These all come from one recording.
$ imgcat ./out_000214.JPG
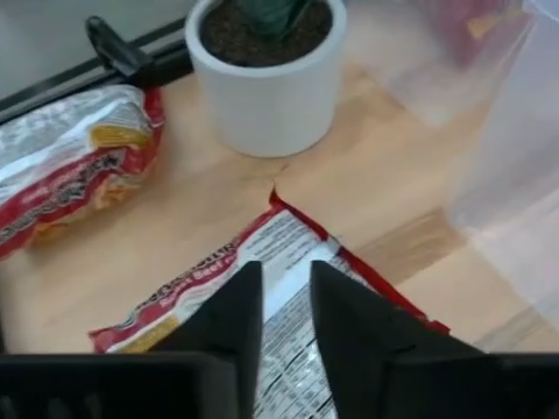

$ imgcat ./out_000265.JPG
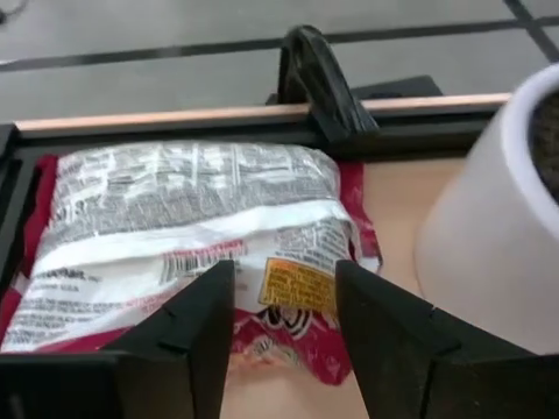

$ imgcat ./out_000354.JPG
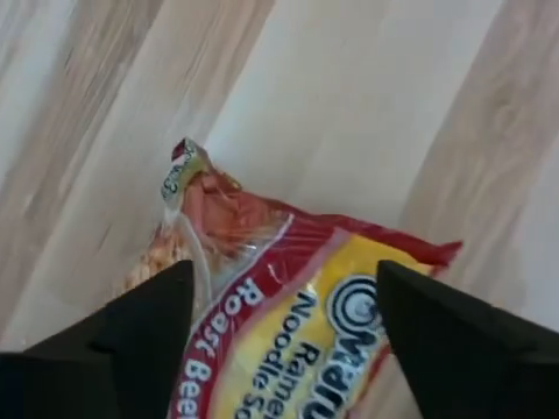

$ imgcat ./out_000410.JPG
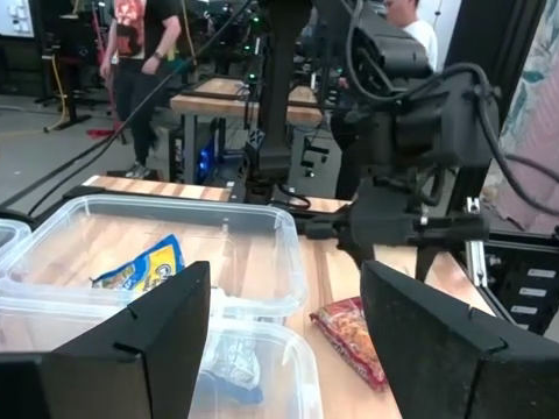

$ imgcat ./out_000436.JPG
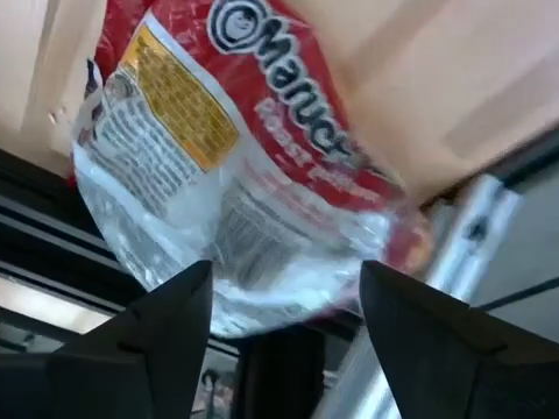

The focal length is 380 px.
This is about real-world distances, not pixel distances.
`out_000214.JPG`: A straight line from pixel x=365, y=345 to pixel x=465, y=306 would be 21 centimeters long.
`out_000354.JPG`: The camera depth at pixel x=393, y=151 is 21 centimeters.
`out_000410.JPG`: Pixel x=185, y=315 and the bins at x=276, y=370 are 23 centimeters apart.
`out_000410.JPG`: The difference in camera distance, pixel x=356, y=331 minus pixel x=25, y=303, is 25 centimeters.
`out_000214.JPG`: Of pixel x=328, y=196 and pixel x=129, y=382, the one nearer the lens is pixel x=129, y=382.
